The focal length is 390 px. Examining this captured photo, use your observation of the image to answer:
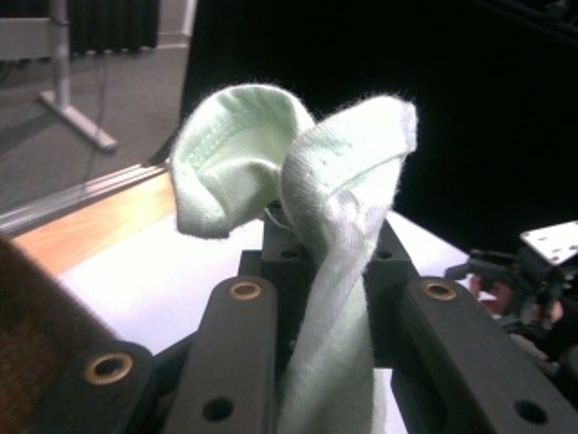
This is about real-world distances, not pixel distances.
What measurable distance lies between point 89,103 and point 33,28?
1.407ft

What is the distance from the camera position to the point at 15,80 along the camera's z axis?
1.866m

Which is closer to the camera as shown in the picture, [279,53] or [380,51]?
[380,51]

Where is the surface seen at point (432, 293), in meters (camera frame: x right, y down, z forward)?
(0.027, 0.014, 0.074)

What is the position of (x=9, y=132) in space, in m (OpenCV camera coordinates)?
(-1.139, -0.343, 1.567)

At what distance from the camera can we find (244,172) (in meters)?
0.102

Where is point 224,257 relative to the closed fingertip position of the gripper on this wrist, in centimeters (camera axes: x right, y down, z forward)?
(-9.7, 4.9, 42.9)

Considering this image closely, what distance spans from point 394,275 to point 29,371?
39.4cm

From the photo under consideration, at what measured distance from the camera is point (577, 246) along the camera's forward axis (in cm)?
47.3

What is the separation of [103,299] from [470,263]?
0.463 m

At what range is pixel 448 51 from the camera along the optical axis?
1207 millimetres

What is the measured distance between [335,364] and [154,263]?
462 mm

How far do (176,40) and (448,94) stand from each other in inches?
86.10

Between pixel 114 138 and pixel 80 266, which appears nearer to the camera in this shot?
pixel 80 266

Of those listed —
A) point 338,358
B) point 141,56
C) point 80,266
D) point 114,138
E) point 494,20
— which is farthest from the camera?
point 141,56

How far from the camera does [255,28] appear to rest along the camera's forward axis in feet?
5.017

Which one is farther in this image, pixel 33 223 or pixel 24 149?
pixel 24 149

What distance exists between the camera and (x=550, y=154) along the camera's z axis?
1153mm

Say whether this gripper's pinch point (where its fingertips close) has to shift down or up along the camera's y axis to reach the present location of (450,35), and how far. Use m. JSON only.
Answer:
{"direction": "up", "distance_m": 0.557}

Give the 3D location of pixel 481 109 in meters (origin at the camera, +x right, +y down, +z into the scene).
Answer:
(0.592, -0.331, 1.214)

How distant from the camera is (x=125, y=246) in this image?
0.502 metres

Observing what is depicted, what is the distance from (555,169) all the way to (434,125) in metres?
0.374

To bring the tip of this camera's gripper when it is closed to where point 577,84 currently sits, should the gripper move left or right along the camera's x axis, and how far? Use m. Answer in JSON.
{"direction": "right", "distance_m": 0.767}

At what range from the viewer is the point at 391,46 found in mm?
1304

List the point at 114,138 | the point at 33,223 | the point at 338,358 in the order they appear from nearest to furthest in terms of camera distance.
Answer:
the point at 338,358 → the point at 33,223 → the point at 114,138

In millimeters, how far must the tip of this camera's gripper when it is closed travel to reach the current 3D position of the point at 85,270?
426

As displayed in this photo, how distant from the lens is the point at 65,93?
1720 mm
